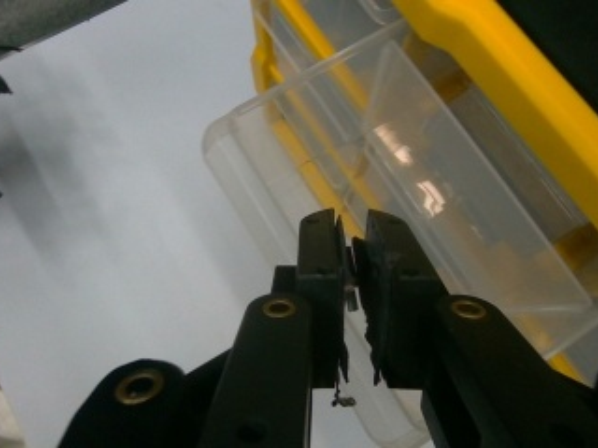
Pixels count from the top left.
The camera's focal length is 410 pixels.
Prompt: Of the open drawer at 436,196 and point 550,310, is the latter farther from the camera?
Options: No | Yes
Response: No

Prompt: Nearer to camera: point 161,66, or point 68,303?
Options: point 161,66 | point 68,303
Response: point 68,303

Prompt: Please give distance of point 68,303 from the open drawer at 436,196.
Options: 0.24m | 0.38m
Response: 0.38m

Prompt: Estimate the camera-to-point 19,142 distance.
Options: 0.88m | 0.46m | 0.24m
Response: 0.46m

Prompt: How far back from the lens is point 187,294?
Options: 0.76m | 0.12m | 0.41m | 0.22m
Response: 0.41m

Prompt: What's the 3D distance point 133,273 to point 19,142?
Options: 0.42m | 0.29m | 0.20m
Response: 0.20m

